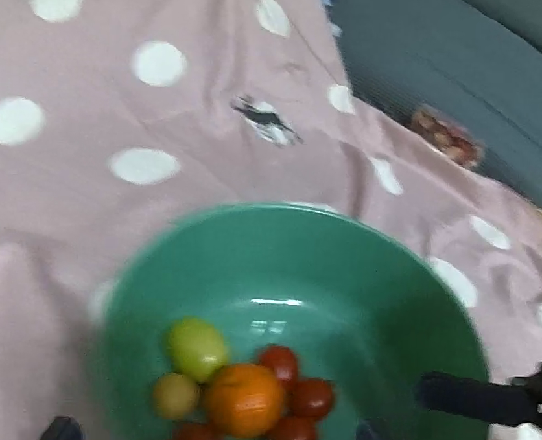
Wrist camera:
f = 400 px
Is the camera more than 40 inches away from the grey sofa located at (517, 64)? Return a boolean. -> False
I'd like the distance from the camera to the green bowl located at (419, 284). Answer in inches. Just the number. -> 9.7
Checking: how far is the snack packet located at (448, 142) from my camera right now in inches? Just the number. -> 23.0
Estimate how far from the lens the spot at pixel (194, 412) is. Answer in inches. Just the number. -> 8.0
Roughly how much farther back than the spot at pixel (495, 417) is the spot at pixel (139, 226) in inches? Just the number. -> 7.3
